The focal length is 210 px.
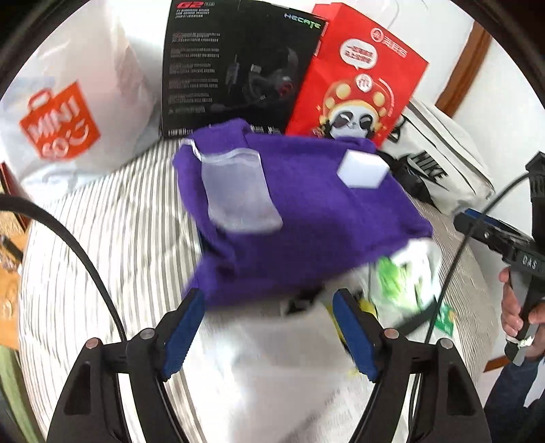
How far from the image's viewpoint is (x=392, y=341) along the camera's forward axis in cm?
6.4

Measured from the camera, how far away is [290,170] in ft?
0.965

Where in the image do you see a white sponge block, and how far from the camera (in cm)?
(363, 169), 28.6 cm

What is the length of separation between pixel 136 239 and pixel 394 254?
30.7cm

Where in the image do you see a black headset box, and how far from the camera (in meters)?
[238, 65], 0.211 meters

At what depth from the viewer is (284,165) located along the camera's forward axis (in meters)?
0.296

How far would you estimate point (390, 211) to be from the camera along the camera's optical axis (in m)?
0.309

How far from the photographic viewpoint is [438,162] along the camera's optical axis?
1.071 ft

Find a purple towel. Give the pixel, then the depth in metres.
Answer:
(300, 218), 0.249 metres

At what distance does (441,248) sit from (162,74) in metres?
0.556

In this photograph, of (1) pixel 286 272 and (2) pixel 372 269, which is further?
(2) pixel 372 269

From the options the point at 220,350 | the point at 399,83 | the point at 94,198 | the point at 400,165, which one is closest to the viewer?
the point at 220,350

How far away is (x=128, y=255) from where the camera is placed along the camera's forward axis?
17.9 centimetres

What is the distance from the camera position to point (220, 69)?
0.209 metres

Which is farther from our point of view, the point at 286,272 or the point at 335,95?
the point at 335,95

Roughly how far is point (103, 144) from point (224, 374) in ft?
0.915

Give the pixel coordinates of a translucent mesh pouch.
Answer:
(238, 191)

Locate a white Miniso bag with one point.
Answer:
(68,112)

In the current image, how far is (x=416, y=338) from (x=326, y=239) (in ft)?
0.604

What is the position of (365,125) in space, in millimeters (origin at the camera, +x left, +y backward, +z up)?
(-186, -333, 216)

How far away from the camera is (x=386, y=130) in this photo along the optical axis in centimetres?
35.3

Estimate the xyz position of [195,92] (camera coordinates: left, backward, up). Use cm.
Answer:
(10.3, -22.8, 20.1)

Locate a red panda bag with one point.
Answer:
[358,85]
